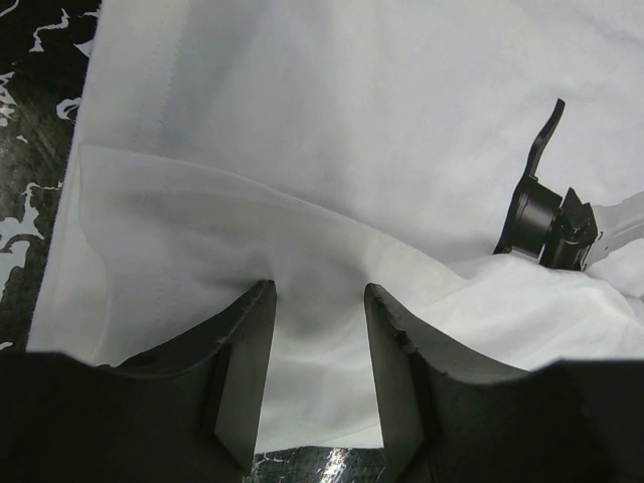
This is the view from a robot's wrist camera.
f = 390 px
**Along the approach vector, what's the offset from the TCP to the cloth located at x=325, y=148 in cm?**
Roughly 3.9 centimeters.

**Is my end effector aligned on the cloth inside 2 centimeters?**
No

